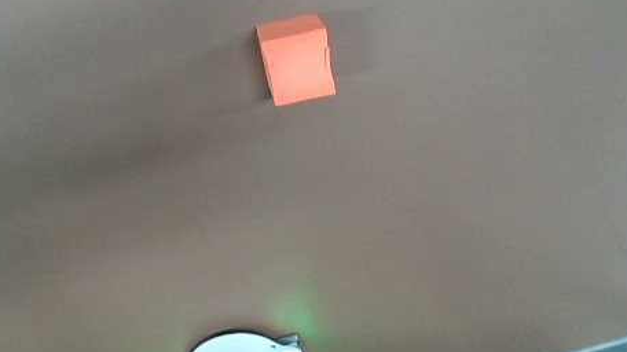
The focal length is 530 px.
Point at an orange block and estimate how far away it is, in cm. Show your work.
Pixel: (294, 59)
Edge pixels: (264, 66), (330, 52)
Apparent size = √((330 - 264)² + (66 - 52)²) = 67 px
Actual size ≈ 6.1 cm
Distance from the camera = focal length · actual size / apparent size = 530 · 6.1 / 67 = 48.3 cm
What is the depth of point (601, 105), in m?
0.600
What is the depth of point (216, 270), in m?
0.672
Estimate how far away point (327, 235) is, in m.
0.659
